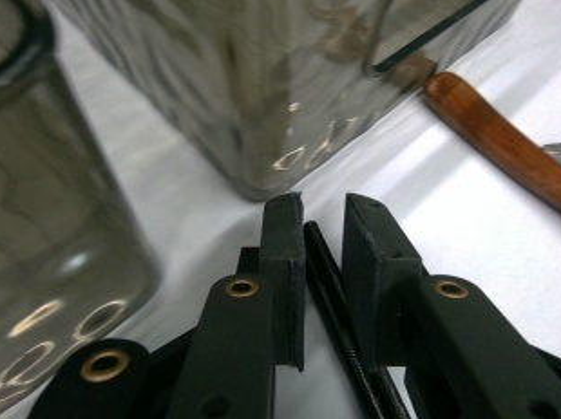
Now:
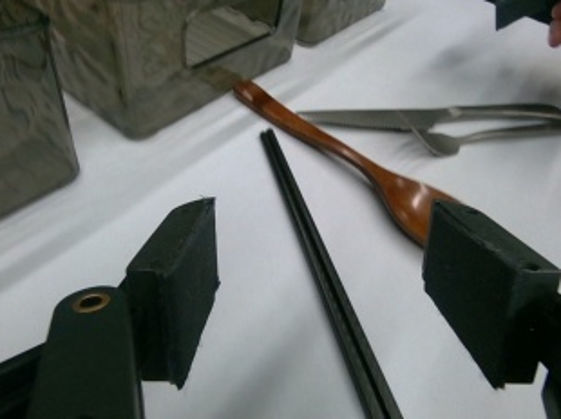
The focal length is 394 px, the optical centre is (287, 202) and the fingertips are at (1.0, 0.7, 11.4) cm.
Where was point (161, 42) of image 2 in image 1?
[339, 38]
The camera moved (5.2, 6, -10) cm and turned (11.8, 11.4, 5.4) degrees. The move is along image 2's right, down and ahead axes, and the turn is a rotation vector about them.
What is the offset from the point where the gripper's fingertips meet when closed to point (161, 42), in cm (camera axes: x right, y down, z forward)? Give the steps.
Match in image 1: (339, 38)
Lens distortion: small
Corrected for the turn = (339, 38) rotated by (-11.8, -11.4, -5.4) degrees = (248, 127)
Shift in x = 248 − 161 = 87 px
Pixels from centre = 248 − 287 = -39 px
Depth = (focal length × move right − pixels from centre × move ahead) / shift = (394 × 5.2 − (-39) × (-10)) / 87 = (2048.8 − 390) / 87 = 1658.8 / 87 = 19.1 cm
Right of the camera = (x − centre x) × depth / focal length = (161 − 287) × 19.1 / 394 = -6.1 cm
Down from the camera = (y − centre y) × depth / focal length = (42 − 202) × 19.1 / 394 = -7.8 cm
Offset = (right, down, depth) − fingertips = (-6.1, -7.8, 19.1) − (1.0, 0.7, 11.4) = (-7.1, -8.5, 7.7) cm
Would the fingertips close on that exact spot? no
